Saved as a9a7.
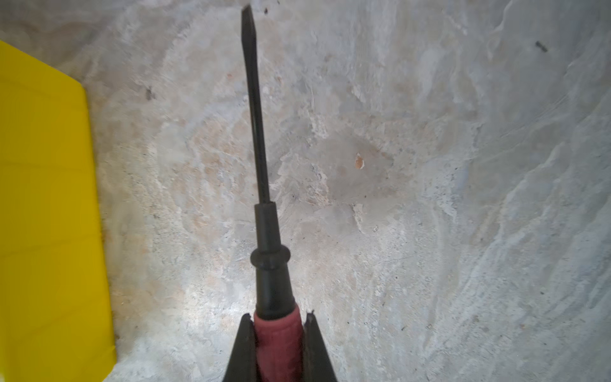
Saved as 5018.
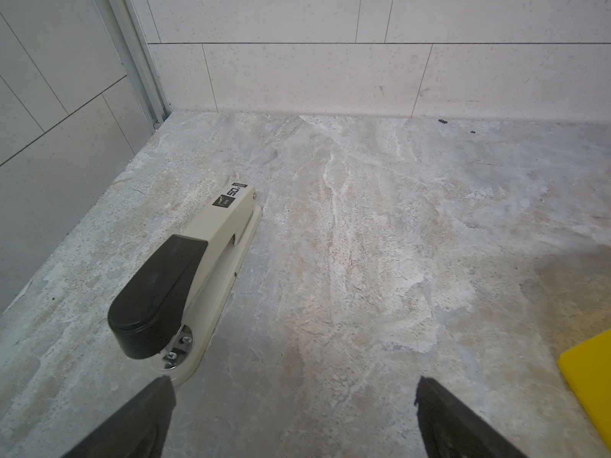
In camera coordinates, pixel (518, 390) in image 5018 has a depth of 5.9 inches.
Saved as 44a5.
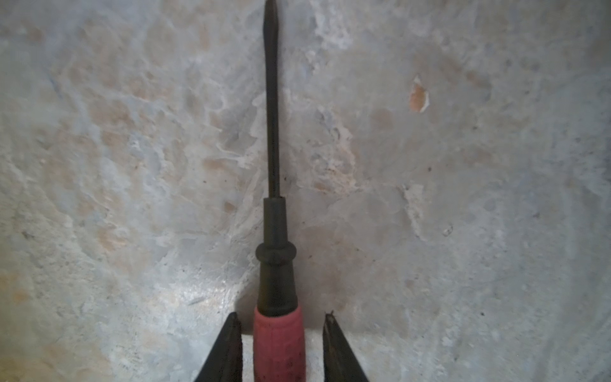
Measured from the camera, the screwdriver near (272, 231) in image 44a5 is 3.2 inches away.
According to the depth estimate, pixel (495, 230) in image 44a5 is 3.7 inches from the camera.
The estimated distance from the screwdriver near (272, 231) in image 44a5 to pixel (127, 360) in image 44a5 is 3.9 inches.
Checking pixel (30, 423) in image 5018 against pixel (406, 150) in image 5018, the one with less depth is pixel (30, 423) in image 5018.
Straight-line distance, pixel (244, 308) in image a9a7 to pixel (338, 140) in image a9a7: 6.1 inches.
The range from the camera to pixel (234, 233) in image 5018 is 7.8 inches.
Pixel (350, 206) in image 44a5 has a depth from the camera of 3.6 inches.
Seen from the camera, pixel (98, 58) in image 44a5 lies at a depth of 3.2 inches.
